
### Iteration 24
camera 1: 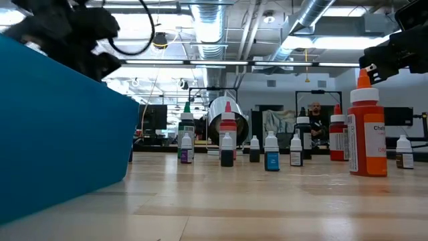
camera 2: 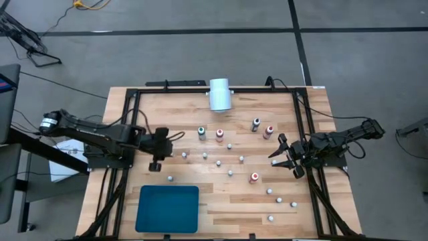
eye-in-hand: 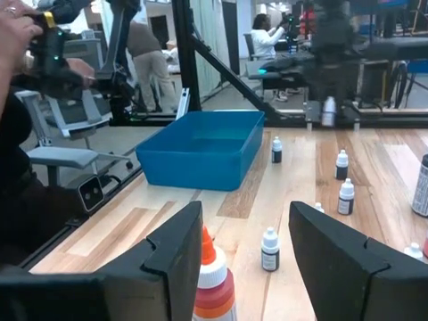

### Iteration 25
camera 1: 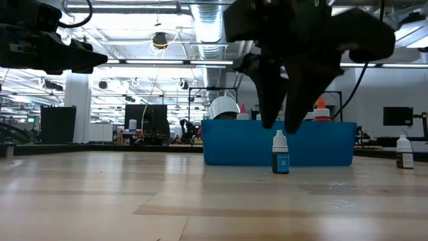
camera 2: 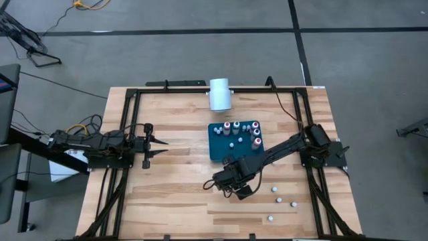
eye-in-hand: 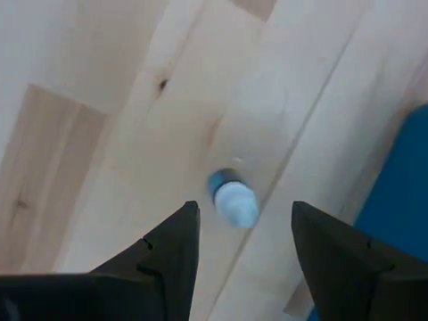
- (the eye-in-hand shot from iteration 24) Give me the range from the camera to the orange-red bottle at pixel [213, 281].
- 19.3 cm
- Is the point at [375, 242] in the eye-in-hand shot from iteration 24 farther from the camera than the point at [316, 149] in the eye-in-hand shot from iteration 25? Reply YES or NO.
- NO
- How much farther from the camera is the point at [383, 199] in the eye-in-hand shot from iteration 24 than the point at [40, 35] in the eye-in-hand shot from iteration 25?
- 27.7 cm
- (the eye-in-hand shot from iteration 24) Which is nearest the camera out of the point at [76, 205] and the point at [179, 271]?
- The point at [179, 271]
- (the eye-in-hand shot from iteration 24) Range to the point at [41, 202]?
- 48.4 cm
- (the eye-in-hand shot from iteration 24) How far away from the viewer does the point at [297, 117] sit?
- 71.2 cm
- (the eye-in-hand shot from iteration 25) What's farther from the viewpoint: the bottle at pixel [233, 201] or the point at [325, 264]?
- The bottle at pixel [233, 201]
